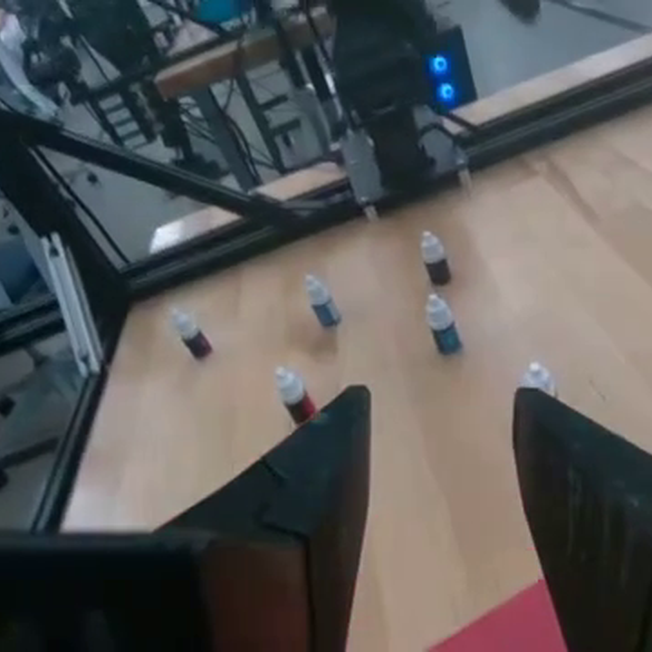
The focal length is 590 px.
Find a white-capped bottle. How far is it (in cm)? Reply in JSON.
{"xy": [435, 259], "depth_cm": 49.4}
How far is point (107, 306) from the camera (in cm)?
65.5
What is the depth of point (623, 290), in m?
0.431
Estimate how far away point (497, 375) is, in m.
0.407
